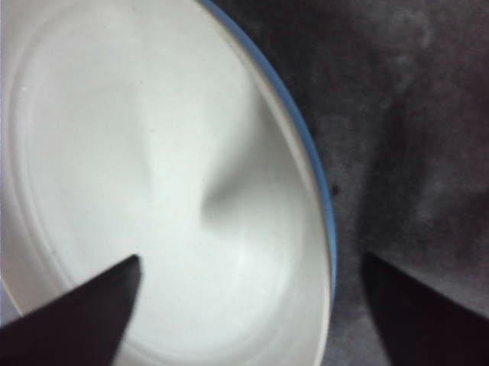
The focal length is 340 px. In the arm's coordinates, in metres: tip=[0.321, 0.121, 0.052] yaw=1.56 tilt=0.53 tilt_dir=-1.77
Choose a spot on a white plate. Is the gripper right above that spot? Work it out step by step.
White plate: pixel (114, 152)
Going straight down, the gripper lands at: (269, 249)
Error right in the image ≈ -0.083 m
Error up in the image ≈ 0.029 m
Image right, in the arm's axes = (cos(yaw), sin(yaw)) = (cos(1.56), sin(1.56)) = (0.011, 1.000)
Image up, in the arm's axes = (-sin(yaw), cos(yaw)) = (-1.000, 0.011)
Move = error right * image right + error up * image up = -0.083 * (0.011, 1.000) + 0.029 * (-1.000, 0.011) = (-0.030, -0.083) m
Goal = tip + move = (0.321, 0.121) + (-0.030, -0.083) = (0.291, 0.038) m
Distance to move = sqrt((-0.030)^2 + (-0.083)^2) = 0.088 m
Lined up (within 0.02 m)? 0.088 >= 0.02, so no
